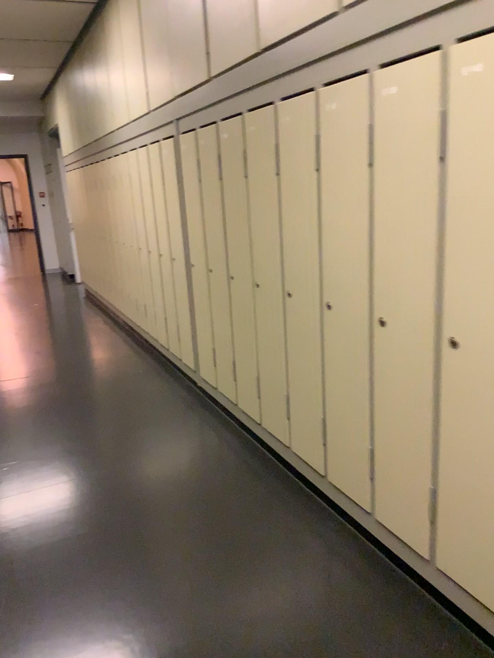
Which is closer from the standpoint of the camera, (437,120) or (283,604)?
(437,120)

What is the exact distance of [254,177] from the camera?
2.56m

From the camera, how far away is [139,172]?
4.45 meters

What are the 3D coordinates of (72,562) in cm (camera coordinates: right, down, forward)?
(-69, 96, 218)

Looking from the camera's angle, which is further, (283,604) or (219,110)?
(219,110)

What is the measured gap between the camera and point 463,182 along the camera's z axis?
1.45 metres

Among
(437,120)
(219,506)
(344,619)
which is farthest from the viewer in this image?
(219,506)

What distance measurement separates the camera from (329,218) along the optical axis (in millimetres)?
2027

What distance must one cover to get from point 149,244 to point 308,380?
240cm

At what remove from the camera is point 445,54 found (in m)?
1.45

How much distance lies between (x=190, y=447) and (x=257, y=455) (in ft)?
1.33

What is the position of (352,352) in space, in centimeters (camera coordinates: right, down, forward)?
(40, 11, 206)

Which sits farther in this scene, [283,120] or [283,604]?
[283,120]

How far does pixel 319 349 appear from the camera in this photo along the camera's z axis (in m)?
2.28

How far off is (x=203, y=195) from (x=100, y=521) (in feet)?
6.06

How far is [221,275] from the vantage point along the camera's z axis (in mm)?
3152

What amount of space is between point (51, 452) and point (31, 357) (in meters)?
2.04

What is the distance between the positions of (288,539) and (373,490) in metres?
0.44

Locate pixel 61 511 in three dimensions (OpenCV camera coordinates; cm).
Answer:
(-85, 88, 254)

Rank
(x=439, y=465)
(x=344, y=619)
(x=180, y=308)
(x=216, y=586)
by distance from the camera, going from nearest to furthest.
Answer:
1. (x=439, y=465)
2. (x=344, y=619)
3. (x=216, y=586)
4. (x=180, y=308)

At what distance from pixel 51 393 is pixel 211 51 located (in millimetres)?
2642

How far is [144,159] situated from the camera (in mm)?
4316

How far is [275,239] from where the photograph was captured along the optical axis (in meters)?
2.47
